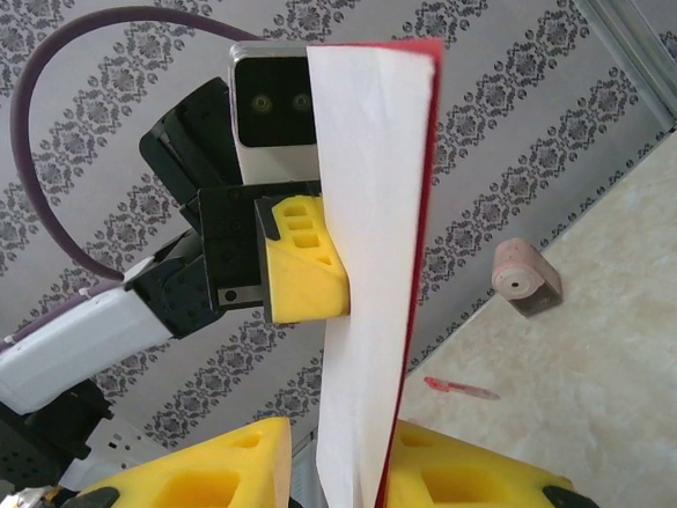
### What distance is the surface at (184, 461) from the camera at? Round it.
Roughly 7 centimetres from the viewpoint.

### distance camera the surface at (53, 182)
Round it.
I'd estimate 67 centimetres.

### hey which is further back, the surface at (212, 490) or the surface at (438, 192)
The surface at (438, 192) is the more distant one.

